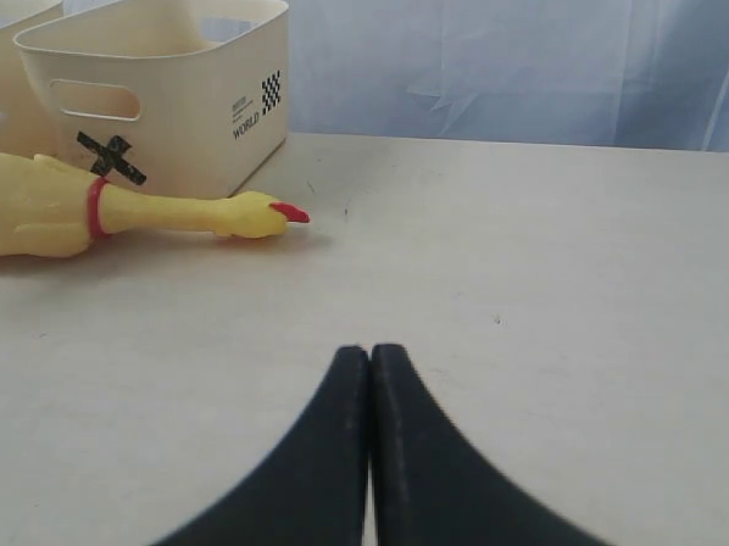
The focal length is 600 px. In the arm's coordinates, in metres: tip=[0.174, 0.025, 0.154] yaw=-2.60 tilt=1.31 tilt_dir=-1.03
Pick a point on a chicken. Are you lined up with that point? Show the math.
Chicken: pixel (48, 207)
Spot straight below the gripper: below the image
Gap right in the image: about -0.234 m
Gap up in the image: about 0.297 m
Image right, in the arm's axes = (cos(yaw), sin(yaw)) = (cos(-2.60), sin(-2.60)) = (-0.857, -0.516)
Image up, in the arm's axes = (-sin(yaw), cos(yaw)) = (0.516, -0.857)
Move = gap right * image right + gap up * image up = -0.234 * (-0.857, -0.516) + 0.297 * (0.516, -0.857) = (0.354, -0.134) m
Goal = tip + move = (0.174, 0.025) + (0.354, -0.134) = (0.528, -0.109) m
Distance to move = sqrt(0.354^2 + (-0.134)^2) = 0.379 m
Lined up (within 0.02 m)? 0.379 >= 0.02, so no
